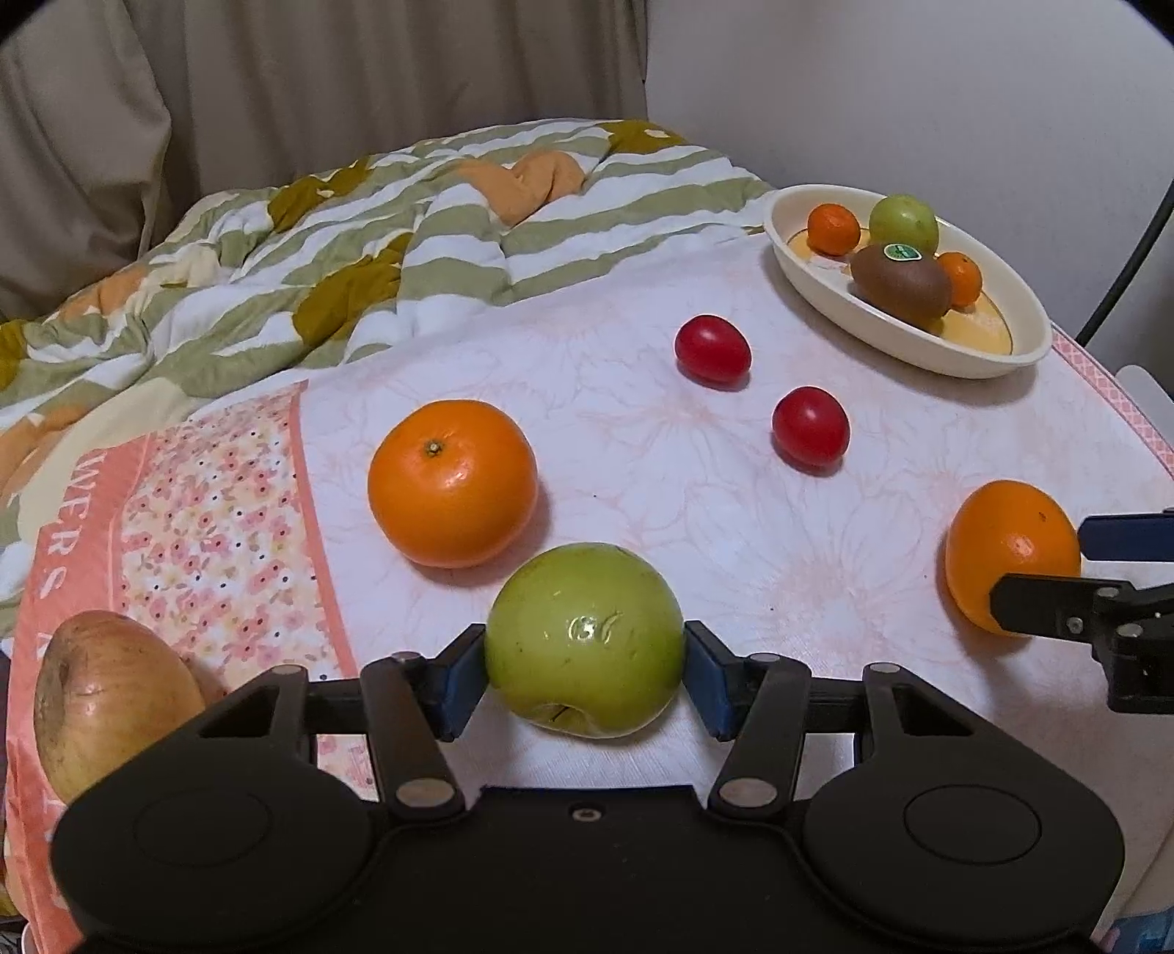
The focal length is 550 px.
If the arm reached for the image centre instead of the brown kiwi, which way would it be off from the brown kiwi, left or right? Left.
Which direction, right or left from the camera's perspective, does the small orange fruit at (454, 472) travel if someone pushes it directly toward the brown kiwi? Right.
Under the rule 'ignore the brown kiwi unless it is the nearer of it and the small orange fruit at (454, 472) to the lens', is the brown kiwi ignored? Yes.
If a level laser beam moves downward across the image from its top, which of the small orange fruit at (454, 472) or the brown kiwi does it cross first? The brown kiwi.
